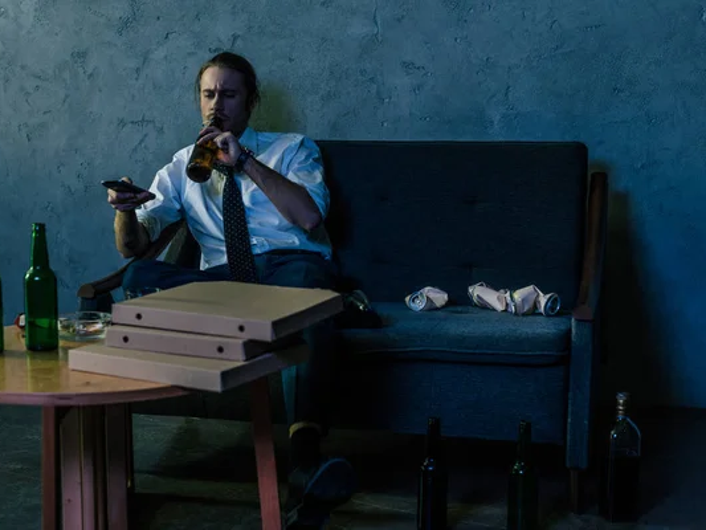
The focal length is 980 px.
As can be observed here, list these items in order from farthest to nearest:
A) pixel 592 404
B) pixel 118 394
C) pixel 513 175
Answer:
pixel 513 175, pixel 592 404, pixel 118 394

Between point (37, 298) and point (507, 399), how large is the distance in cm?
114

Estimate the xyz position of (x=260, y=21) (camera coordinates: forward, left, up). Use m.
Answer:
(3.23, 0.31, 0.80)

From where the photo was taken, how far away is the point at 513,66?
309 centimetres

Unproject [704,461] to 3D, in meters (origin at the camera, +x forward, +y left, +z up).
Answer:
(2.68, -0.95, -0.54)

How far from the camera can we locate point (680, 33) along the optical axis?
9.85ft

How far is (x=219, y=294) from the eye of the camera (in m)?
1.83

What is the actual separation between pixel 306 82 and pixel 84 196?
901 mm

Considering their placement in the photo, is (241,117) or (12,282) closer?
(241,117)

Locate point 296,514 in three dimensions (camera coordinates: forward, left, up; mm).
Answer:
(2072, 121, -530)

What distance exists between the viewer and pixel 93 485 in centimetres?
178

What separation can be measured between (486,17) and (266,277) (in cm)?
112

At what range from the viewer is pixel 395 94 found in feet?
10.4

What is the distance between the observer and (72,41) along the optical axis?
11.0ft

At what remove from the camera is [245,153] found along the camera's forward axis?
264 centimetres

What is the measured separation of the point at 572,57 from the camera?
3054 millimetres

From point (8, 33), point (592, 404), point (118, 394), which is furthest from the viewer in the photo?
point (8, 33)

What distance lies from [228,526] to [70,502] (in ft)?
1.69

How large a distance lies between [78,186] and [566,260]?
173cm

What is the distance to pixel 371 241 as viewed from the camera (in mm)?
2888

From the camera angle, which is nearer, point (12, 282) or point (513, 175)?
point (513, 175)

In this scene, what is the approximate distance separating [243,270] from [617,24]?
4.56ft

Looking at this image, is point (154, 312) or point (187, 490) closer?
point (154, 312)
